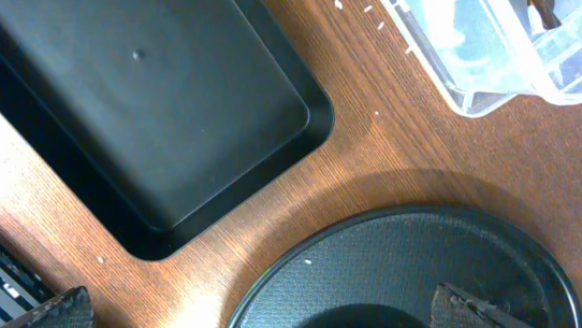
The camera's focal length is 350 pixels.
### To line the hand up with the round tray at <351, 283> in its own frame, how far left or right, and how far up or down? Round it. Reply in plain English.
The sideways and vertical offset from the gripper's axis to the round tray at <351, 283> is 0.08 m right and 0.16 m down.

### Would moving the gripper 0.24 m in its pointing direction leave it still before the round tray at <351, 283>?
No

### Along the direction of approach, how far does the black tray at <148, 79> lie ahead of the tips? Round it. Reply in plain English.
The axial distance from the jaws to the black tray at <148, 79> is 0.21 m.

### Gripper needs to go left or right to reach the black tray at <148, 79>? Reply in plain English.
In this image, the black tray at <148, 79> sits on the gripper's left.

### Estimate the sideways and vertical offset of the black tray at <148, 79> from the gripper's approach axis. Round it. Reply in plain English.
Aligning the claw with the black tray at <148, 79> in the tool frame takes 0.09 m left and 0.02 m up.

